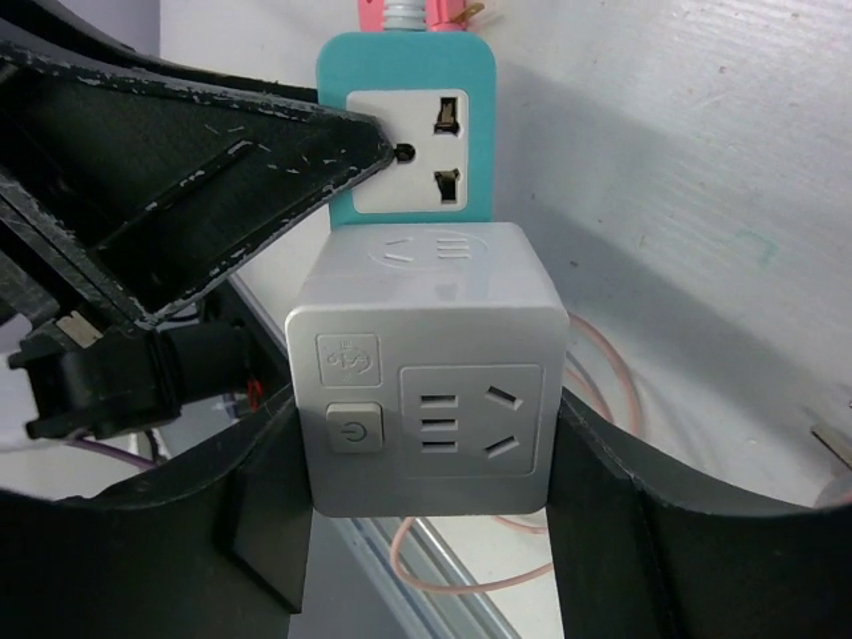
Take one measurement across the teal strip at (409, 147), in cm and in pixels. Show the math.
Physical size ≈ 4.9 cm
Edges: (404, 32), (413, 221)
Size in pixels = √((413 - 404)² + (221 - 32)²) = 189 px
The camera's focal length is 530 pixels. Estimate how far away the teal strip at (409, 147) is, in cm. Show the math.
Depth = focal length · physical size / size in pixels = 530 · 4.9 / 189 = 13.7 cm
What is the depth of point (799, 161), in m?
0.148
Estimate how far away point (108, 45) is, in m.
0.152
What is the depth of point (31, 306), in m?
0.129
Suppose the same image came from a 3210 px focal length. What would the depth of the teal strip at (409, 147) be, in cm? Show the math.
Depth = focal length · physical size / size in pixels = 3210 · 4.9 / 189 = 83.2 cm
